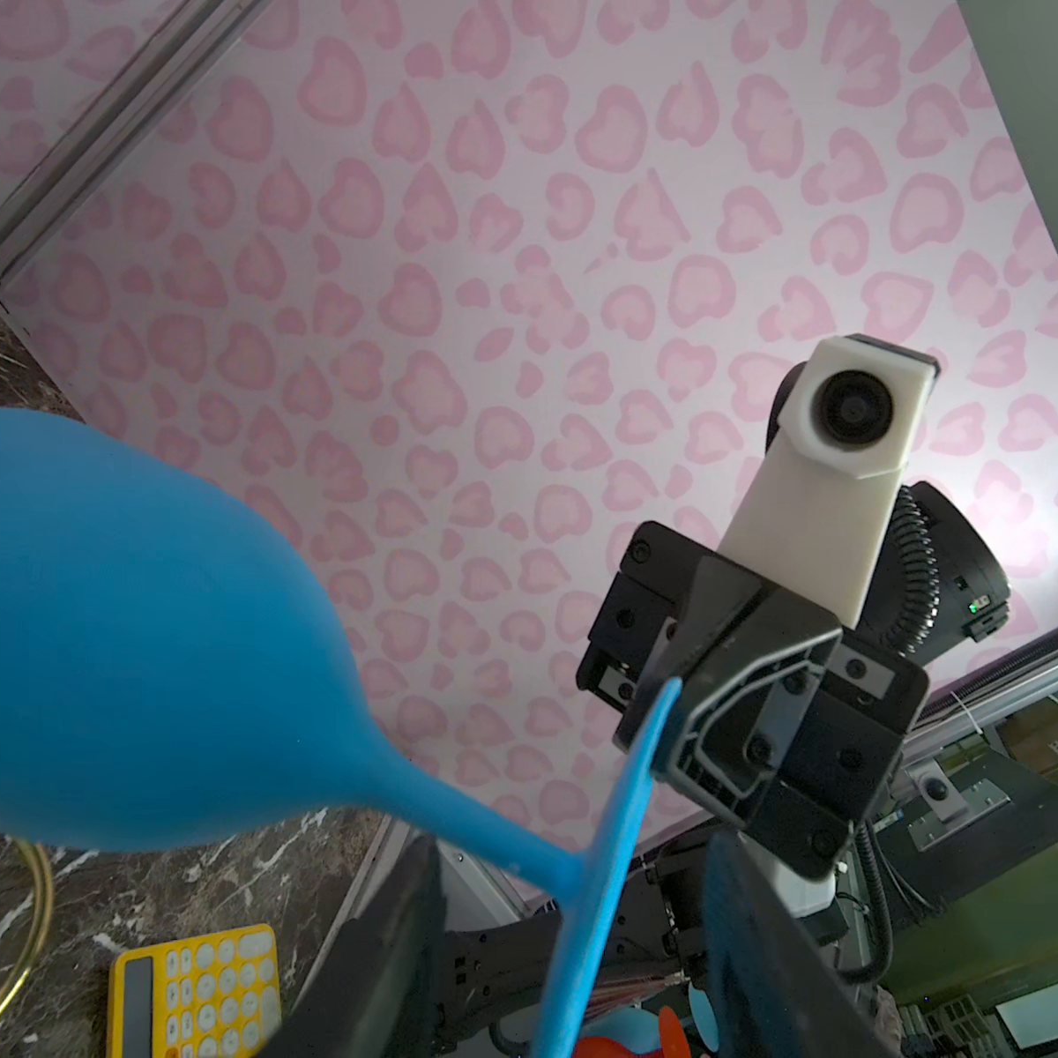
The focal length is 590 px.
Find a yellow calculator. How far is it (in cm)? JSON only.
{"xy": [197, 997], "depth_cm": 44.7}
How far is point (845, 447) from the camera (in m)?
0.18
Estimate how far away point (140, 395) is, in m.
0.70
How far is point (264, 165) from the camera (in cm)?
62.1
